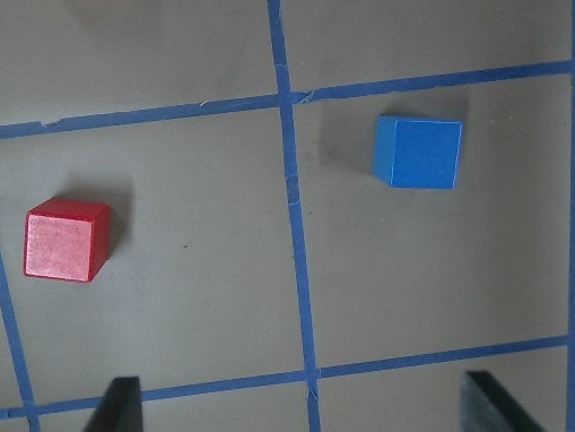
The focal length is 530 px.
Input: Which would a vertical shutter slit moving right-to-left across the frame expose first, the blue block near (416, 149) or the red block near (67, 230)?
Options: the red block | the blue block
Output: the blue block
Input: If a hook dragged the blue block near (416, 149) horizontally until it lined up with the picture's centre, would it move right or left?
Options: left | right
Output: left
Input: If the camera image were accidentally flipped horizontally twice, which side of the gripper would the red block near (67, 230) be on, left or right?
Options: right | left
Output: left
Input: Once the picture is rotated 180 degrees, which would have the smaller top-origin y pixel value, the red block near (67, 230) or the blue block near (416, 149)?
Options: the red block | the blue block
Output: the red block
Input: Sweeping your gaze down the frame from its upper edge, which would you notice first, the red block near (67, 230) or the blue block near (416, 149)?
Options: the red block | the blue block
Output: the blue block
